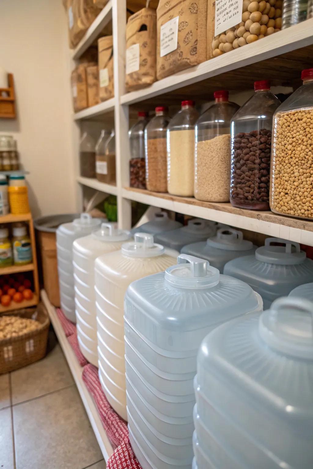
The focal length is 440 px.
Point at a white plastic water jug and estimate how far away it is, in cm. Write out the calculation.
Location: (113, 307)
Edge pixels: (108, 402), (137, 233)
Size in pixels = √((137 − 108)² + (402 − 233)²) = 171 px
Actual size ≈ 45.6 cm
Depth = focal length × actual size ÷ size in pixels = 440 × 45.6 ÷ 171 = 117.3 cm
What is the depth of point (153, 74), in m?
1.270
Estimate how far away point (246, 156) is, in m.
0.966
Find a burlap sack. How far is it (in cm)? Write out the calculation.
Location: (141, 49)
Edge pixels: (138, 89), (144, 8)
Size in pixels = √((144 − 138)² + (89 − 8)²) = 81 px
Actual size ≈ 24.0 cm
Depth = focal length × actual size ÷ size in pixels = 440 × 24.0 ÷ 81 = 130.4 cm
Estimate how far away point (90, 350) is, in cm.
142.7
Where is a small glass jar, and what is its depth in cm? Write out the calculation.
Location: (253, 149)
Edge pixels: (246, 208), (259, 81)
Size in pixels = √((259 − 246)² + (208 − 81)²) = 128 px
Actual size ≈ 28.3 cm
Depth = focal length × actual size ÷ size in pixels = 440 × 28.3 ÷ 128 = 97.3 cm
